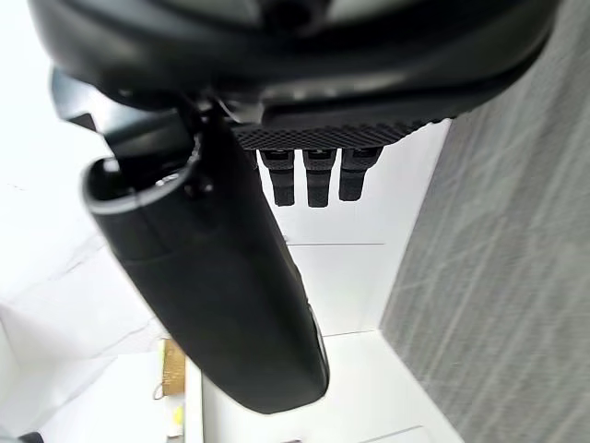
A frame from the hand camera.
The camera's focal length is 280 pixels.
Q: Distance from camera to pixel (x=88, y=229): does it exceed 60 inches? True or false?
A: False
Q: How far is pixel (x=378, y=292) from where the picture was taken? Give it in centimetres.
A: 109.4 centimetres.
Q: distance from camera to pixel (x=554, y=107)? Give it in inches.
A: I'd say 23.4 inches.
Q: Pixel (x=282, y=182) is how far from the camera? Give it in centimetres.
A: It's roughly 14.6 centimetres from the lens.
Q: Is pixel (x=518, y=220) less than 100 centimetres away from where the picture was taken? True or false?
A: True
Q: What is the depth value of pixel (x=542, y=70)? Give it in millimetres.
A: It's roughly 616 millimetres from the lens.
